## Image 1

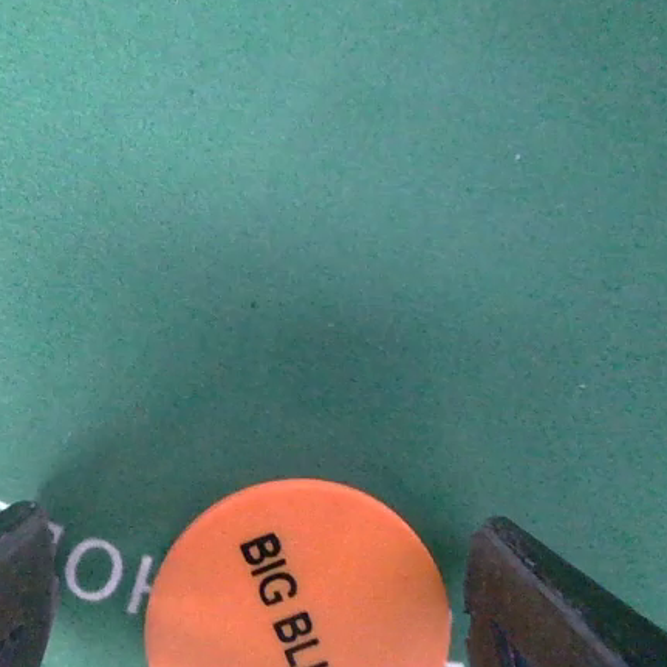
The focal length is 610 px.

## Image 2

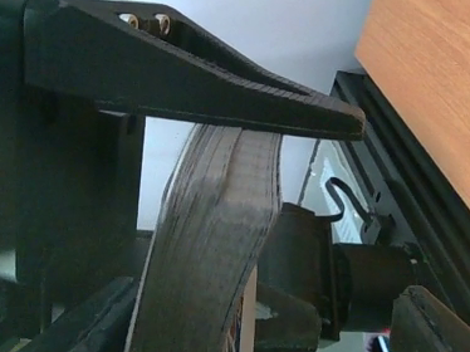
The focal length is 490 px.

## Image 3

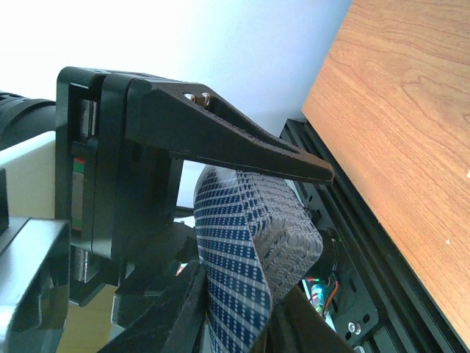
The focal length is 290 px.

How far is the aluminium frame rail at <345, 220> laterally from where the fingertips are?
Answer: right 133 millimeters
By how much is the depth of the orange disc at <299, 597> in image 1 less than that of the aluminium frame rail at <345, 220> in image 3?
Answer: 264 millimeters
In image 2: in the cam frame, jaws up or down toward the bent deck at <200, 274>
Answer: up
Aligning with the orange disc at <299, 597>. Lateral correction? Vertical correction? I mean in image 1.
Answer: right 5 millimeters and down 7 millimeters
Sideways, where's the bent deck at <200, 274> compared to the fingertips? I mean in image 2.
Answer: left 11 millimeters
